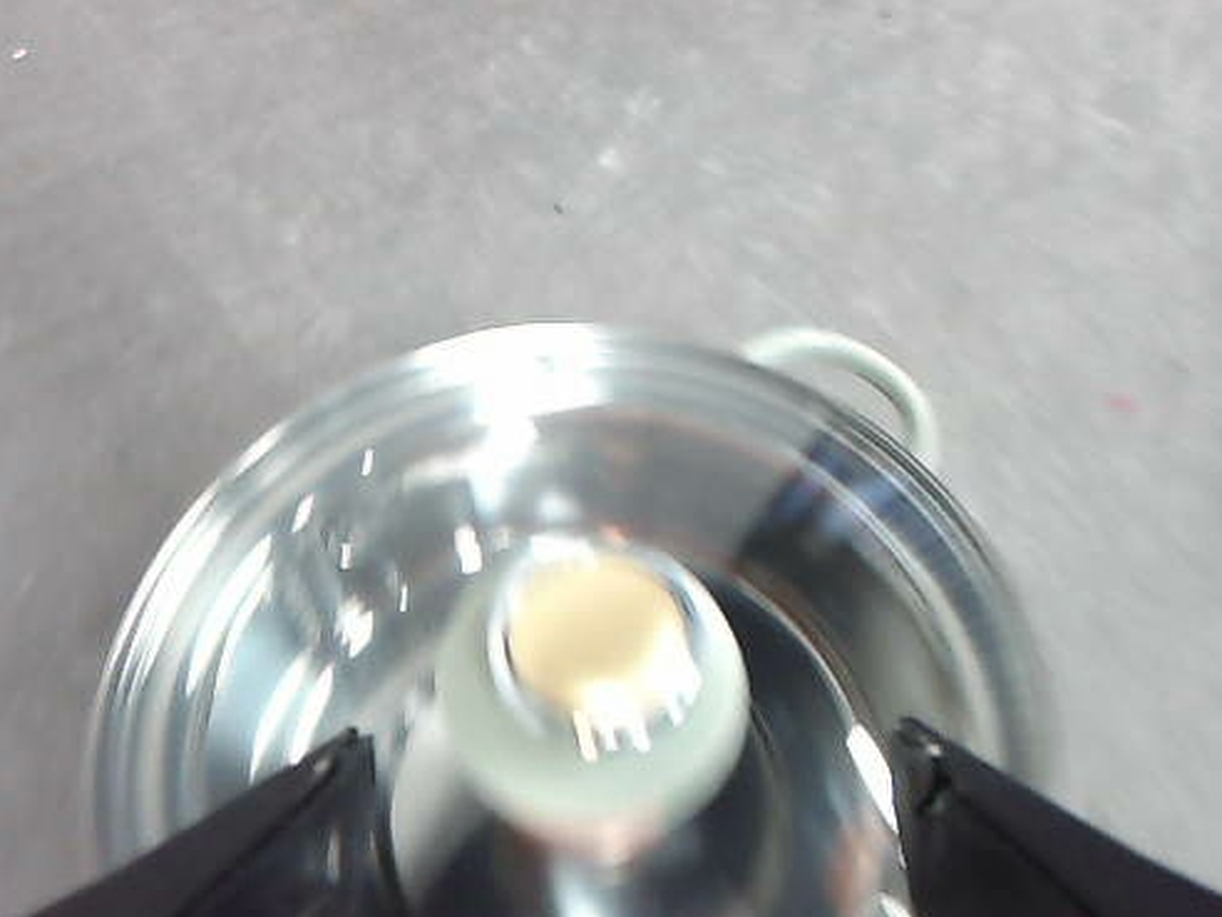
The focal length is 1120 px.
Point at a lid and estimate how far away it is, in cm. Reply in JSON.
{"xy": [617, 582], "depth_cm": 24.3}
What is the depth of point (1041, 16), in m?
0.626
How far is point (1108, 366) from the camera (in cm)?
51.8
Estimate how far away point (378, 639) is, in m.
0.357
